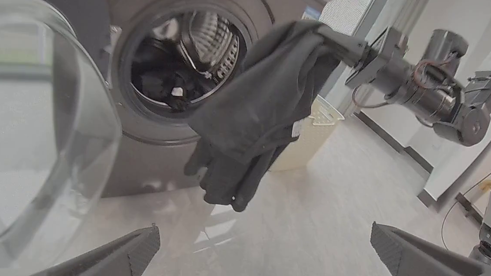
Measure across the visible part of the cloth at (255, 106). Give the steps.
True span ≈ 12.1 cm
Endpoints: (226, 84), (297, 137)
Apparent span = √((297 − 226)² + (137 − 84)²) = 89 px
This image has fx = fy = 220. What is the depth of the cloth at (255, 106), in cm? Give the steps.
Depth = focal length × true span / apparent span = 220 × 12.1 / 89 = 29.9 cm
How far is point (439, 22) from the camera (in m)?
1.950
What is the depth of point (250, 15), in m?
0.489
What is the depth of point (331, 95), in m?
2.271
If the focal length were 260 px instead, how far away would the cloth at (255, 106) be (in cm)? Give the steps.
Depth = focal length × true span / apparent span = 260 × 12.1 / 89 = 35.3 cm
